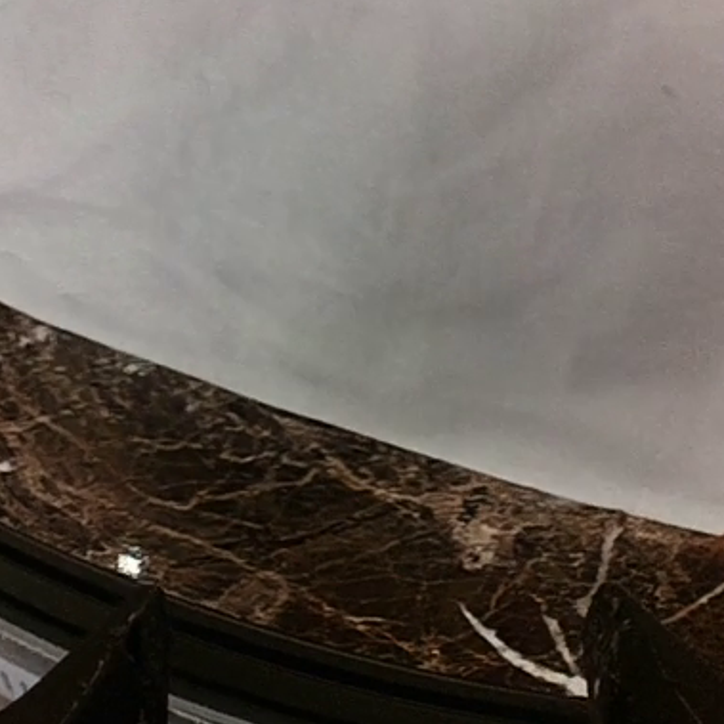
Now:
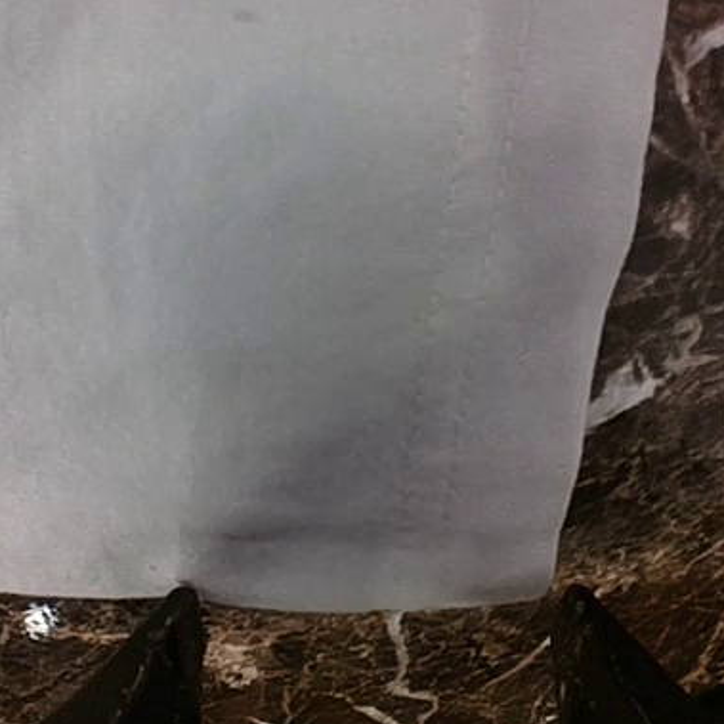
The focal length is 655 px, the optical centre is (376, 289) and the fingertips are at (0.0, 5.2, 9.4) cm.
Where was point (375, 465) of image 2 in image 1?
[650, 393]
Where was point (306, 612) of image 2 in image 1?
[558, 506]
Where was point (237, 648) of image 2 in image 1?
[490, 530]
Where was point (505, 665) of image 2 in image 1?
[666, 612]
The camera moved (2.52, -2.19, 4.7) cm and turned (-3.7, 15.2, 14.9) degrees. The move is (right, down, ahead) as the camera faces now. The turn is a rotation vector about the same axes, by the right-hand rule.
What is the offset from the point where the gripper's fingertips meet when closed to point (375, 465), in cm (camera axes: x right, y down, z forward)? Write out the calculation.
Same point in image 1: (650, 393)
Lens distortion: significant, but it mostly cancels in the depth
Corrected for the turn = (650, 393) rotated by (3.7, -15.2, -14.9) degrees = (474, 298)
Disparity in y = 298 - 465 = -167 px
Pixels from centre = 298 - 289 = 9 px
Depth = (focal length × move down - pixels from centre × move ahead) / disparity = (655 × (-2.19) - 9 × 4.7) / (-167) = (-1434.45 - 42.3) / (-167) = -1476.75 / (-167) = 8.8 cm
Right of the camera = (x - centre x) × depth / focal length = (375 - 376) × 8.8 / 655 = 0.0 cm
Down from the camera = (y - centre y) × depth / focal length = (465 - 289) × 8.8 / 655 = 2.4 cm
Offset = (right, down, depth) - fingertips = (0.0, 2.4, 8.8) - (0.0, 5.2, 9.4) = (0.0, -2.8, -0.6) cm
Between the fingers? no
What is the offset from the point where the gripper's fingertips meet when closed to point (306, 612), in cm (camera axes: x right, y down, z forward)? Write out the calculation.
Same point in image 1: (558, 506)
Lens distortion: significant, but it mostly cancels in the depth
Corrected for the turn = (558, 506) rotated by (3.7, -15.2, -14.9) degrees = (421, 423)
Disparity in y = 423 - 612 = -189 px
Pixels from centre = 423 - 289 = 134 px
Depth = (focal length × move down - pixels from centre × move ahead) / disparity = (655 × (-2.19) - 134 × 4.7) / (-189) = (-1434.45 - 629.8) / (-189) = -2064.25 / (-189) = 10.9 cm
Right of the camera ≈ -1.3 cm
Down from the camera ≈ 5.9 cm
Offset = (right, down, depth) - fingertips = (-1.3, 5.9, 10.9) - (0.0, 5.2, 9.4) = (-1.3, 0.7, 1.5) cm
Between the fingers? maybe
